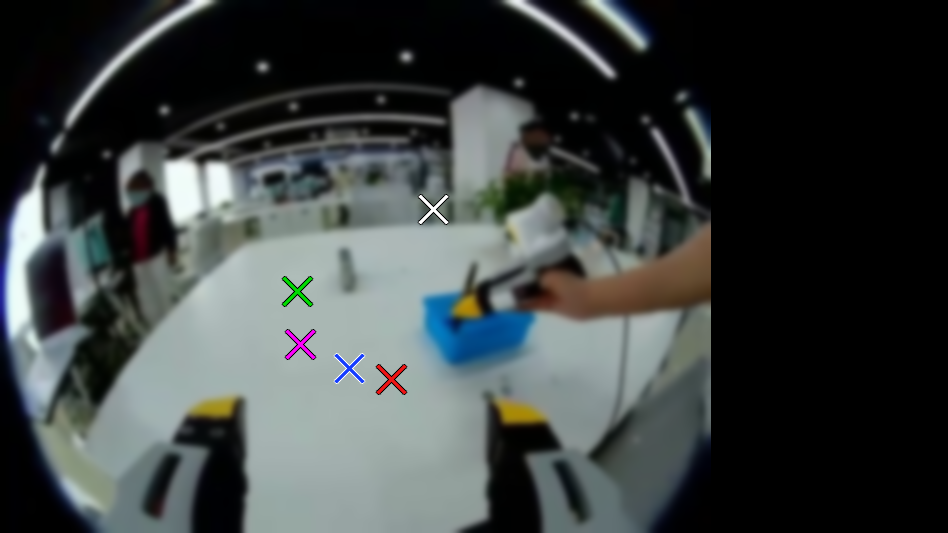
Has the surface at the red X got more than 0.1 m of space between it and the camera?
Yes

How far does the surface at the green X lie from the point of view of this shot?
The image puts the surface at the green X at a depth of 0.56 m.

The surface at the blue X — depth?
The image puts the surface at the blue X at a depth of 0.33 m.

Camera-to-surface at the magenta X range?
The surface at the magenta X has a depth from the camera of 0.38 m.

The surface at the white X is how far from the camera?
By my estimate, the surface at the white X is 3.70 m from the camera.

